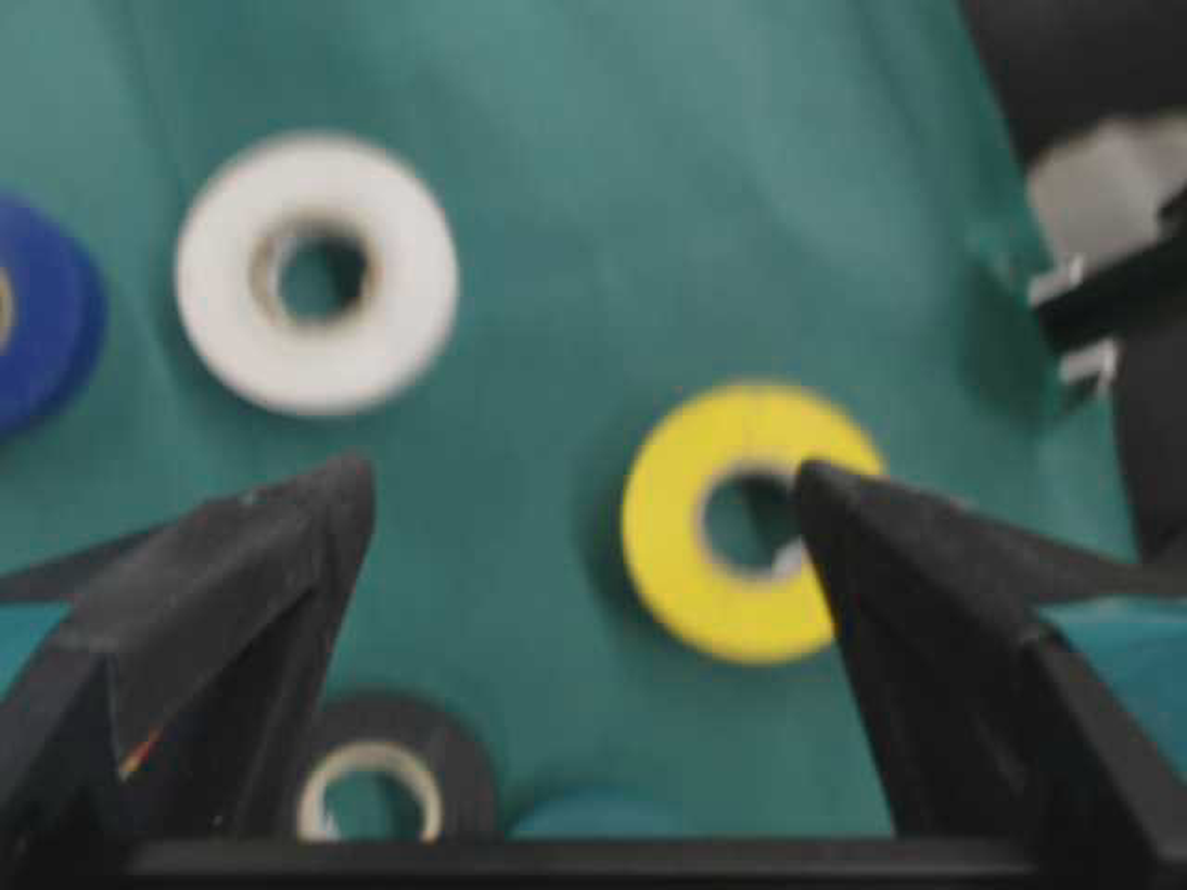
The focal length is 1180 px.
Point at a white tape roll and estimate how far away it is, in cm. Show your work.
Pixel: (299, 190)
Endpoints: (177, 274), (457, 274)
Span in pixels = 457 - 177 = 280 px
Actual span: about 7.9 cm
Distance from the camera = focal length * actual span / span in pixels = 1180 * 7.9 / 280 = 33.3 cm
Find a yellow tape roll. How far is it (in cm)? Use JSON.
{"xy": [735, 431], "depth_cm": 33.0}
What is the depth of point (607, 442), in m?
0.35
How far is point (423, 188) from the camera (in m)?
0.35
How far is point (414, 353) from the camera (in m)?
0.33
